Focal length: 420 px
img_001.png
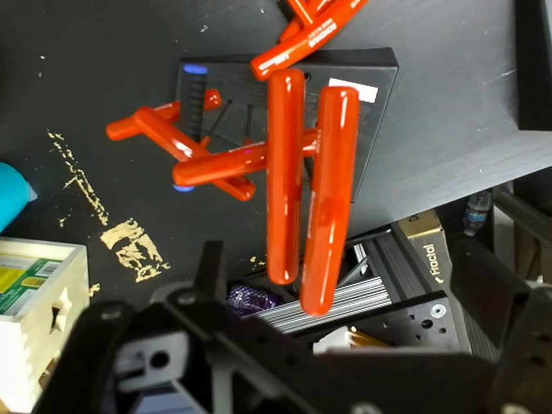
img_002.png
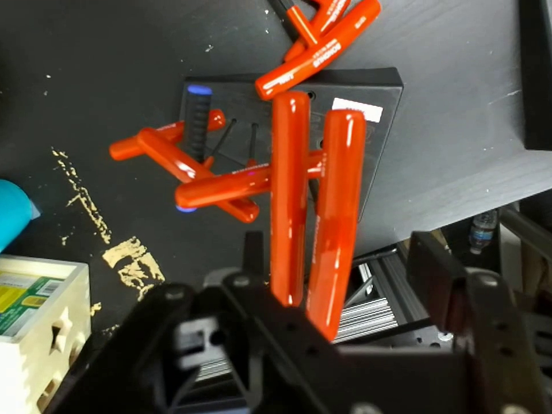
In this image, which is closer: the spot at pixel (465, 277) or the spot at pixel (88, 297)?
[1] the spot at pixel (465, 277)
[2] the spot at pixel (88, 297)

[1] the spot at pixel (465, 277)

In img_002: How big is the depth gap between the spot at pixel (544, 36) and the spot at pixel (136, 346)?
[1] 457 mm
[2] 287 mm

[2] 287 mm

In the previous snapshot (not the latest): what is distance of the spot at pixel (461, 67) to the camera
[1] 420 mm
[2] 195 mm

[1] 420 mm

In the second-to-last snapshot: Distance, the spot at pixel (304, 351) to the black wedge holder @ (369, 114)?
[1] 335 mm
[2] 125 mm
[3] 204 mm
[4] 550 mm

[1] 335 mm

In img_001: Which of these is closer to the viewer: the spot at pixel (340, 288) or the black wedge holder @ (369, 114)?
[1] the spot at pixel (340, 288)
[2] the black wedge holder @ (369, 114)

[2] the black wedge holder @ (369, 114)

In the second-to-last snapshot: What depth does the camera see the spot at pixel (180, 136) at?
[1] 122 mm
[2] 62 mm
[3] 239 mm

[3] 239 mm

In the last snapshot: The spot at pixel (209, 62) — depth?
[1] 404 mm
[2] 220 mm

[1] 404 mm

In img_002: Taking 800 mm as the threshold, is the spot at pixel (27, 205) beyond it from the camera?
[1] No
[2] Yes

[1] No

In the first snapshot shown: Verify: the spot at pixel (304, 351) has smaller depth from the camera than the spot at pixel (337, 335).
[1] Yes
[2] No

[1] Yes

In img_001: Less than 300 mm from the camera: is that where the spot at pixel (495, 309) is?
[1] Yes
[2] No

[1] Yes

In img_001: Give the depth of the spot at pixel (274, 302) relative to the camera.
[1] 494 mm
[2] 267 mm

[1] 494 mm

